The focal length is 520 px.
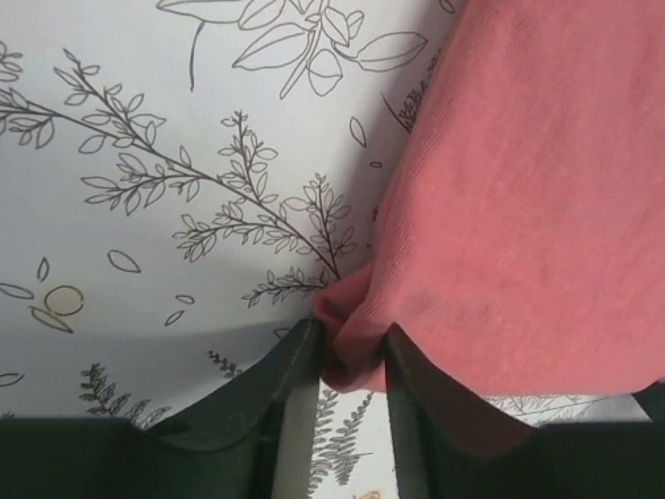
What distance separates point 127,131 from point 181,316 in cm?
4.6

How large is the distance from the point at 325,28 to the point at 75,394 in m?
0.10

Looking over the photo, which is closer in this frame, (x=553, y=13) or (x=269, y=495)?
(x=269, y=495)

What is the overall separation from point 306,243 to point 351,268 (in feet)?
0.06

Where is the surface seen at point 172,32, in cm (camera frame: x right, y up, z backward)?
(-2.9, 4.0, -9.7)

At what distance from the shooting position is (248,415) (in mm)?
79

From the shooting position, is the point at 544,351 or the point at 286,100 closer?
the point at 286,100

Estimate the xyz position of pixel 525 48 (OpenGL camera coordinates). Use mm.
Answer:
(48, 50, -128)

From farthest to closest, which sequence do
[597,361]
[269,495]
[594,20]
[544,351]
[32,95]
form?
[597,361]
[544,351]
[594,20]
[32,95]
[269,495]

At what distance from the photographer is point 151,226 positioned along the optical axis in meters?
0.11

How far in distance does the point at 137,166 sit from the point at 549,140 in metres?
0.11

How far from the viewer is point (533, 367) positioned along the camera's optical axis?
0.652 ft

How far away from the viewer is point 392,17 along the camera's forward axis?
120 millimetres

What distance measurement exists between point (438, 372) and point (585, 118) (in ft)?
0.32

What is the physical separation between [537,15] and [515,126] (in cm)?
2.7

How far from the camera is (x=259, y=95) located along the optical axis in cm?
11.2

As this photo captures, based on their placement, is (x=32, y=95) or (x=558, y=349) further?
(x=558, y=349)

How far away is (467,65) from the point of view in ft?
0.41

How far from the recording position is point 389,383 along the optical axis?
0.415 ft

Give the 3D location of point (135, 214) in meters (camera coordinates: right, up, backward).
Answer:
(-0.041, 0.007, -0.109)

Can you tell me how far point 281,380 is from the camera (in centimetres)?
9.6

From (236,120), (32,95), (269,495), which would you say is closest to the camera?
(269,495)

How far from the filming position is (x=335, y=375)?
0.497 feet
